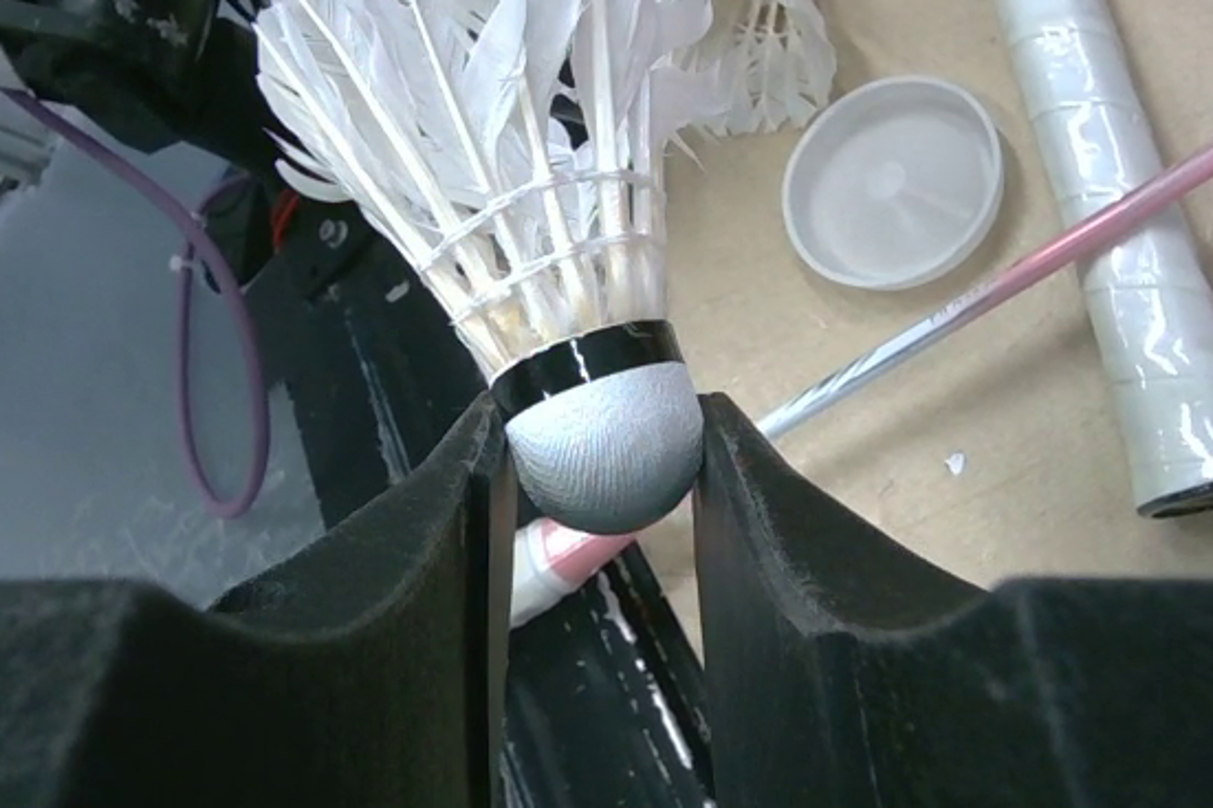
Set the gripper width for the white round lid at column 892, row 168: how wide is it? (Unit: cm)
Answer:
6.6 cm
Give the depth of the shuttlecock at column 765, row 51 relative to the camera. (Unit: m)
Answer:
0.326 m
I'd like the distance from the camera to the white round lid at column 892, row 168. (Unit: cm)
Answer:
28.5 cm
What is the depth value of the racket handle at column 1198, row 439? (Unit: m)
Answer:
0.200 m
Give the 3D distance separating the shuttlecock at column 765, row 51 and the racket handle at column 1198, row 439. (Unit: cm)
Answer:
18.5 cm
